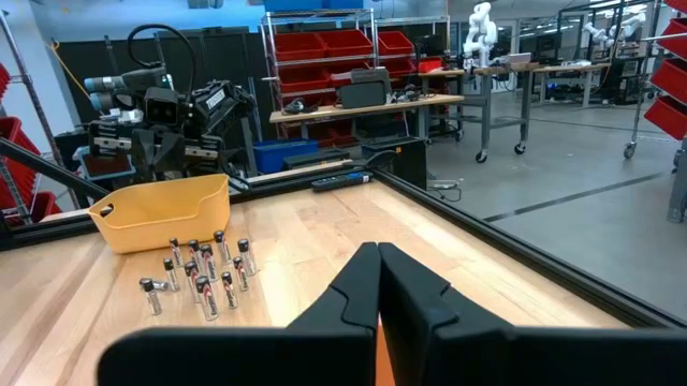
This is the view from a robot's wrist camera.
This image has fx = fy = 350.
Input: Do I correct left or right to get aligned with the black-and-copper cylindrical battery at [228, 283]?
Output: left
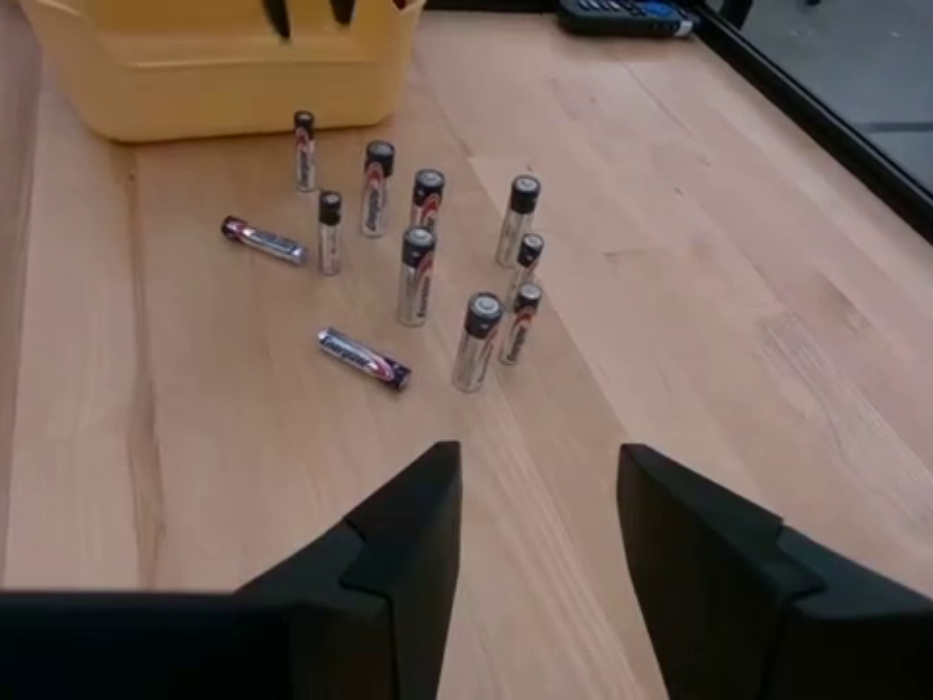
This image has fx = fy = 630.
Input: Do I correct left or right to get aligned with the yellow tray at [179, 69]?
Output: left
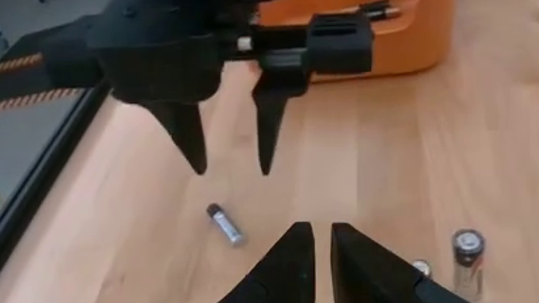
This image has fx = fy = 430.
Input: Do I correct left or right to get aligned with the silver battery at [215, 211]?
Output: left
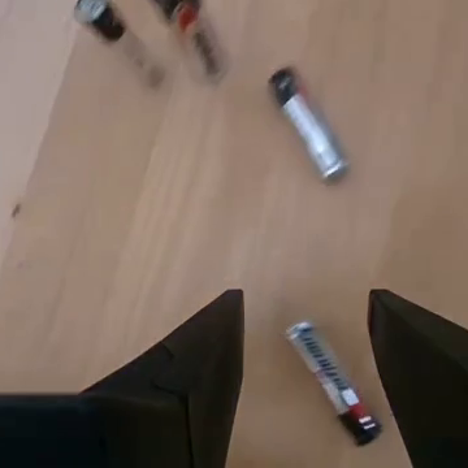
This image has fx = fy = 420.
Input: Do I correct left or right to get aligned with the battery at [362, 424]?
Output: right
